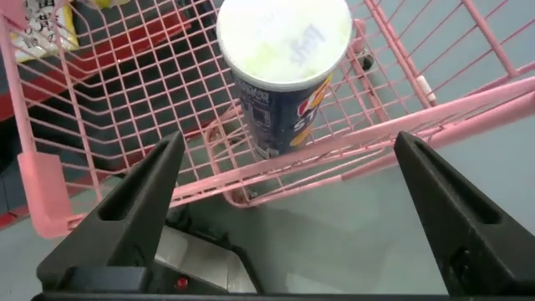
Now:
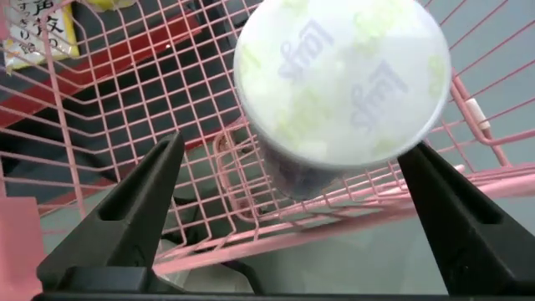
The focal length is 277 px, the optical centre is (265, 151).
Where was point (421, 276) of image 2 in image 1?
[401, 252]
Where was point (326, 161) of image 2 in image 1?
[275, 83]
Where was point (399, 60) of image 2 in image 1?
[320, 22]
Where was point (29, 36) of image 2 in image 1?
[32, 31]
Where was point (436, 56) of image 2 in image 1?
[342, 19]
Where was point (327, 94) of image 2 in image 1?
[276, 44]
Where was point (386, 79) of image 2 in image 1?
[312, 34]
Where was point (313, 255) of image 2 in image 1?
[301, 236]
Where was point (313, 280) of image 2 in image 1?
[301, 260]
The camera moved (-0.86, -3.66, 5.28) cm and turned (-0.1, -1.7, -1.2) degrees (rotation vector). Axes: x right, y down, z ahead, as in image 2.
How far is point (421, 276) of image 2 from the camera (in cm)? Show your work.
Match in image 1: (401, 252)
Lens distortion: small
With the camera's turn undone = (401, 252) rotated by (0.1, 1.7, 1.2) degrees = (409, 256)
Shift in y = 256 - 276 = -20 px
Pixels from centre = 256 - 151 = 105 px
Depth = (focal length * move down - pixels from centre * move ahead) / shift = (277 * (-3.66) - 105 * 5.28) / (-20) = (-1013.82 - 554.4) / (-20) = -1568.22 / (-20) = 78.4 cm
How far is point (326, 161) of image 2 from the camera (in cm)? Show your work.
Match in image 1: (275, 83)
Lens distortion: small
With the camera's turn undone = (275, 83) rotated by (0.1, 1.7, 1.2) degrees = (285, 83)
Shift in y = 83 - 161 = -78 px
Pixels from centre = 83 - 151 = -68 px
Depth = (focal length * move down - pixels from centre * move ahead) / shift = (277 * (-3.66) - (-68) * 5.28) / (-78) = (-1013.82 - (-359.04)) / (-78) = -654.78 / (-78) = 8.4 cm
